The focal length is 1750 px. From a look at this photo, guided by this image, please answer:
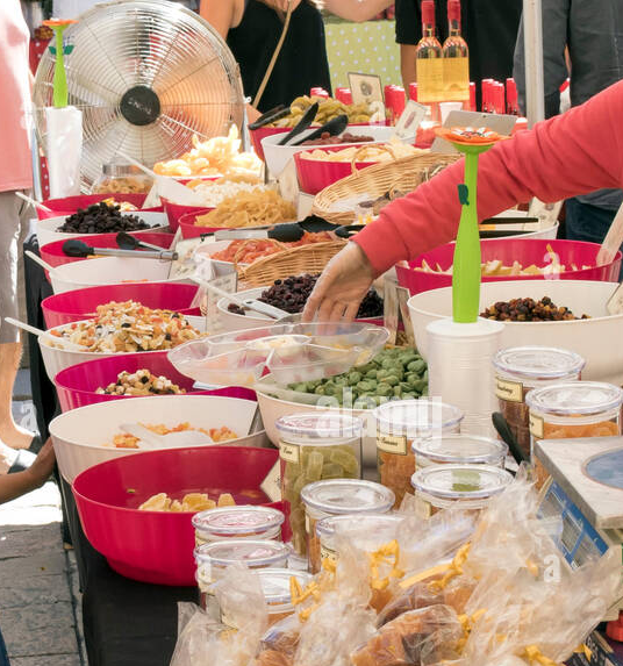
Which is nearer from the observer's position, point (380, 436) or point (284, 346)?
point (380, 436)

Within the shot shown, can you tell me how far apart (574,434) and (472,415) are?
0.30 m

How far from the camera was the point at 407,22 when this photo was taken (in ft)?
22.8

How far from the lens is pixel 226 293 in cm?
366

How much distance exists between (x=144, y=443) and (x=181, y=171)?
2.24m

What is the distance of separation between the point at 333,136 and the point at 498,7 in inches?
69.2

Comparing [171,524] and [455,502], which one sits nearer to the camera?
[455,502]

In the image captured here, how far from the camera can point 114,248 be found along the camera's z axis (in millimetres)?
4459

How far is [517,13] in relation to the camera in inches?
265

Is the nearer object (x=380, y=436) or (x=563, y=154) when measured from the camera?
(x=380, y=436)

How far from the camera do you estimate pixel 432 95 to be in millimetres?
5195

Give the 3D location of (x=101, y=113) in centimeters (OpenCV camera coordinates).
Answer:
(-69, -72, 588)

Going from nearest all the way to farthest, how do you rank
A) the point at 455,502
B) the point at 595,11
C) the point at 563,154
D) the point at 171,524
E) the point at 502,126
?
the point at 455,502 < the point at 171,524 < the point at 563,154 < the point at 502,126 < the point at 595,11

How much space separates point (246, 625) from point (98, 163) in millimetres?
3954

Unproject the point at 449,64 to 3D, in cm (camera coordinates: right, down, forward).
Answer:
(40, -78, 520)

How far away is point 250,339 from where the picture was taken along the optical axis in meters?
3.34

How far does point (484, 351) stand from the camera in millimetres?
2723

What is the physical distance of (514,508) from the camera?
83.3 inches

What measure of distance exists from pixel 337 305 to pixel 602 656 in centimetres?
145

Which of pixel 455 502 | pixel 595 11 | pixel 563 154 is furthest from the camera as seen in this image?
pixel 595 11

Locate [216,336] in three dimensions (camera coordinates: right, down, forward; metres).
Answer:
(-0.19, 0.01, 3.51)

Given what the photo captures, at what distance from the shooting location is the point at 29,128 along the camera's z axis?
6.57 metres

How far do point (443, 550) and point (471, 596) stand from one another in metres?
0.11
